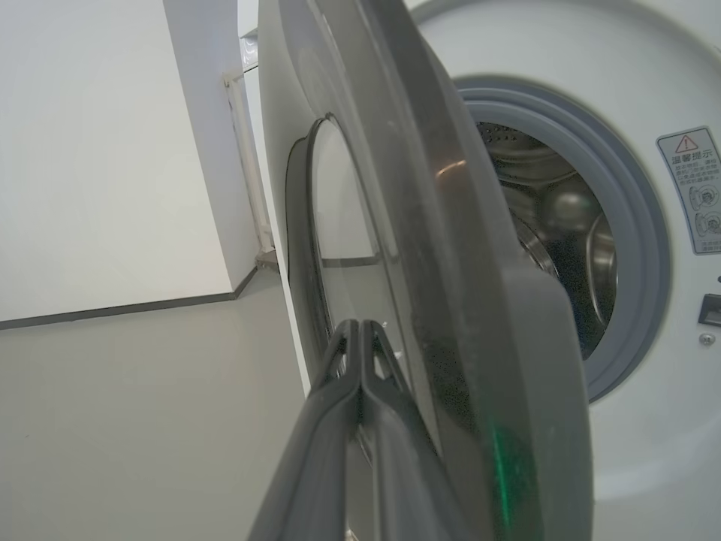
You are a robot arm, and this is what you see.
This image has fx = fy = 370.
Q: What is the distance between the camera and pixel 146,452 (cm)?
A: I'd say 77.0 centimetres.
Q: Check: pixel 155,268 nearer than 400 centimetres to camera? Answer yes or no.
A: yes
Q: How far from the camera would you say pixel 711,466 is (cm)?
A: Pixel 711,466 sits about 24.4 centimetres away.
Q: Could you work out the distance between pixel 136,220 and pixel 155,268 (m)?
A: It's about 0.218 metres.
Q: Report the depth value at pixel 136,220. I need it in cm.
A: Its depth is about 151.9 centimetres.
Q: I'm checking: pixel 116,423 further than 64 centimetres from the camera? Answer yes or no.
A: yes
